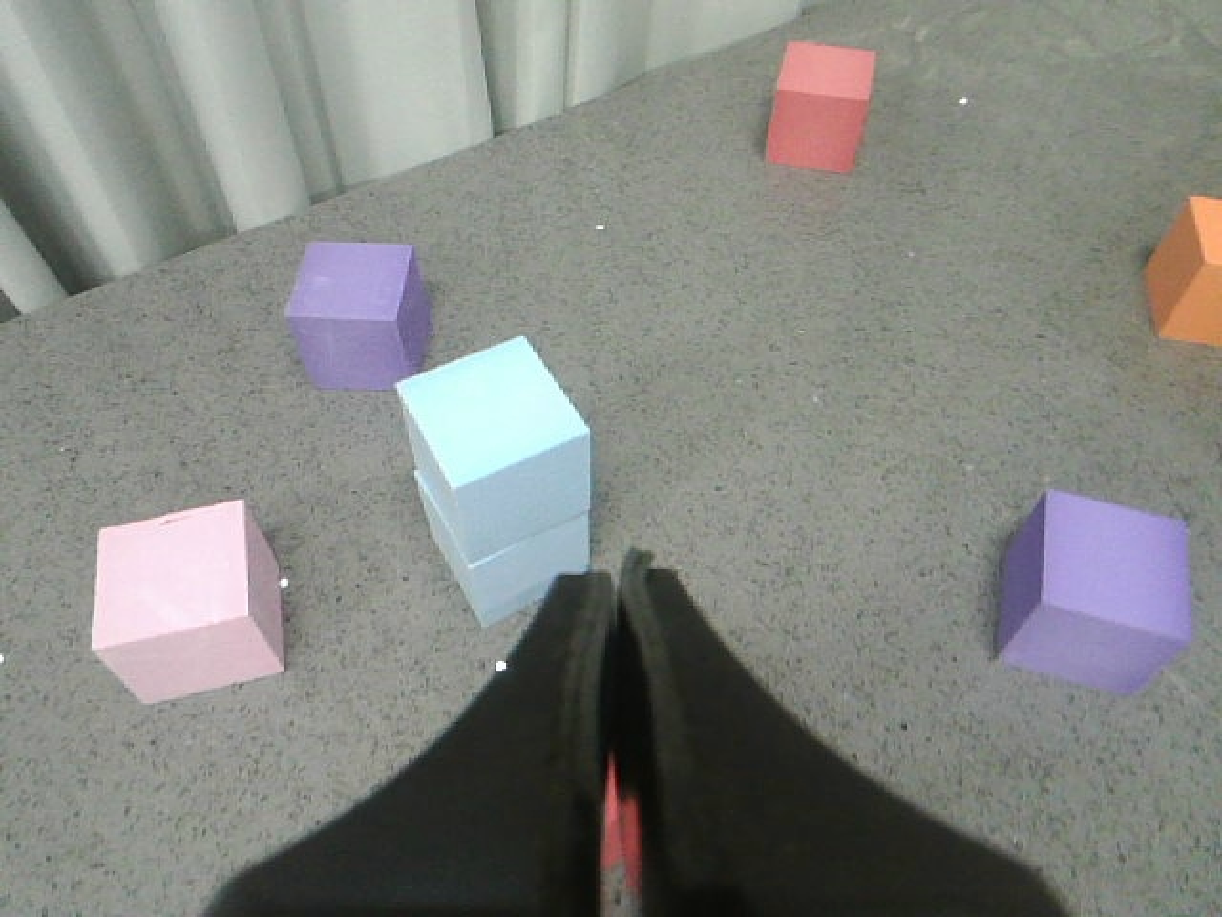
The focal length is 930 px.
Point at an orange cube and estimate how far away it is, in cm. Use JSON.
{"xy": [1188, 272], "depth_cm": 54.1}
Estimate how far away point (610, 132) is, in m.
0.70
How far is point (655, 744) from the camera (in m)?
0.08
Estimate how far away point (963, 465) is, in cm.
51.1
